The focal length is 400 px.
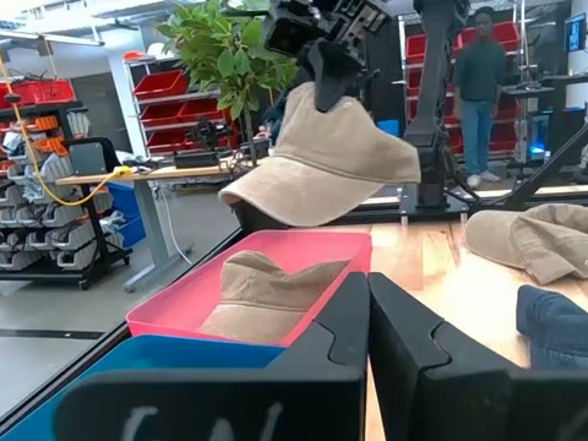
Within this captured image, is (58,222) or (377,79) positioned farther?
(377,79)

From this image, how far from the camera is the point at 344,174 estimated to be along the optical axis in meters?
0.41

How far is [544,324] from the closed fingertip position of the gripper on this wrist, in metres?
0.29

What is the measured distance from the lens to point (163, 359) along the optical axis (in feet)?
1.17

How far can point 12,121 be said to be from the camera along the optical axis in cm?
271.2

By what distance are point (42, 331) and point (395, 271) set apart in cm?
251.9

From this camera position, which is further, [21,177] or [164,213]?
[164,213]

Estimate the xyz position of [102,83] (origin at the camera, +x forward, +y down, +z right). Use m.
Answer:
(5.058, -1.665, -2.317)

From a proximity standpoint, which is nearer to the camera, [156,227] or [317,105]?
[317,105]

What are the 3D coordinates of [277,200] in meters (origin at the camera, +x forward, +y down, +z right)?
(0.390, -0.020, -0.015)

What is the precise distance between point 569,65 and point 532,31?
452 mm

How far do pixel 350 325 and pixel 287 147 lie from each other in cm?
36.6

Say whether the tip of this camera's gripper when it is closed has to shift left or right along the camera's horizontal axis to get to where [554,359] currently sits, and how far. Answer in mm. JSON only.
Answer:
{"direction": "right", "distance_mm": 189}

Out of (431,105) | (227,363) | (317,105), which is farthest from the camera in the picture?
(431,105)

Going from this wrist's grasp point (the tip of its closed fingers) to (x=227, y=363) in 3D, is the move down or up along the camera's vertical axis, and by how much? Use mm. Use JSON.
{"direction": "down", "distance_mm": 96}

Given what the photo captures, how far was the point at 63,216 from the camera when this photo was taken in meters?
2.82

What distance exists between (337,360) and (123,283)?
3.14m

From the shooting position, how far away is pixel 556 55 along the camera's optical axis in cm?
332.8

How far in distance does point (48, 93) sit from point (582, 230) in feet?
10.10

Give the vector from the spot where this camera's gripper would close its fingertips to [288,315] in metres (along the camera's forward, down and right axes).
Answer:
(0.289, 0.074, -0.025)

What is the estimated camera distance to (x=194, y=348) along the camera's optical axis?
0.34 meters

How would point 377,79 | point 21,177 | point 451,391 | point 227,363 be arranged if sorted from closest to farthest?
point 451,391, point 227,363, point 21,177, point 377,79

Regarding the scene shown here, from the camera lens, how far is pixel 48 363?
2.09 metres

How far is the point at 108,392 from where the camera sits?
0.04m

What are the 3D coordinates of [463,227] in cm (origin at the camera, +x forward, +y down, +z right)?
(68.0, 1.2, 30.3)

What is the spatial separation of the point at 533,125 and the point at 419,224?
3.36 meters

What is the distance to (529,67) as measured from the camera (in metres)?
3.39
